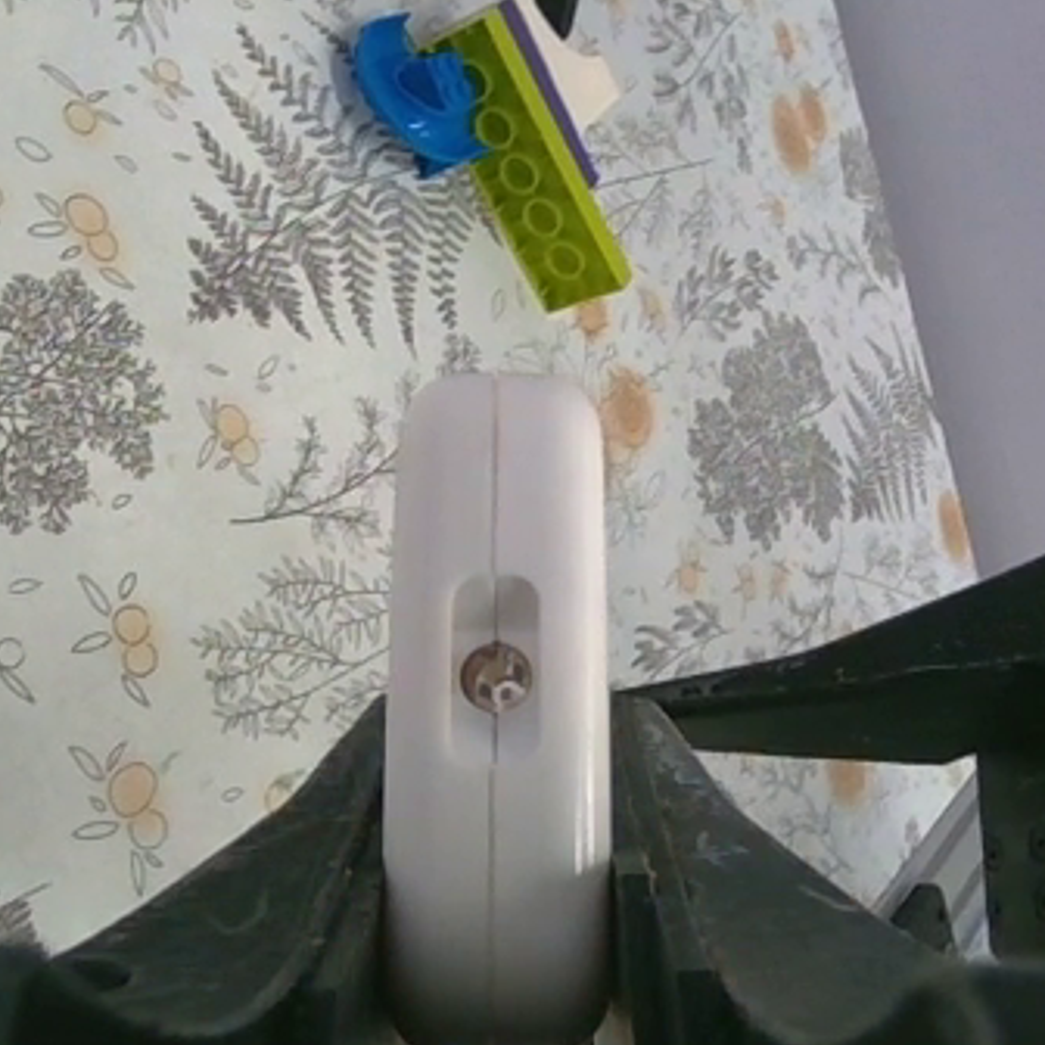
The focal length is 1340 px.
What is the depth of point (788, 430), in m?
0.600
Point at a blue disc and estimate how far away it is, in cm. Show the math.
Location: (412, 97)
Edges: (364, 24), (476, 157)
Size in the image = √((476 − 364)² + (157 − 24)²) = 174 px
Actual size ≈ 5.0 cm
Distance = focal length × actual size / size in the image = 1340 × 5.0 / 174 = 38.5 cm
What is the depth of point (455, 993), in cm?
9.8
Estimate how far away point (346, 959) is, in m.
0.084
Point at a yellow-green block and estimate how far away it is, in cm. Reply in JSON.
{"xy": [542, 188], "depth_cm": 42.8}
